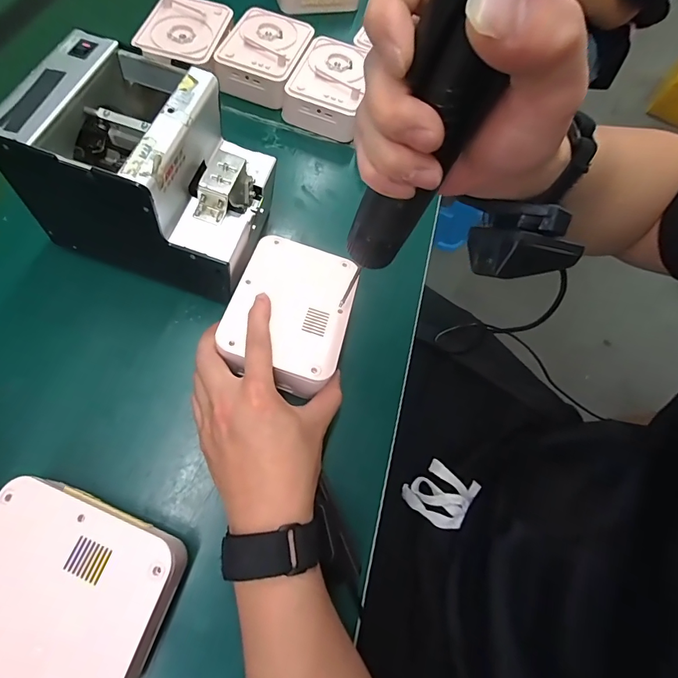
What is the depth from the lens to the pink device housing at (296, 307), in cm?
34.2
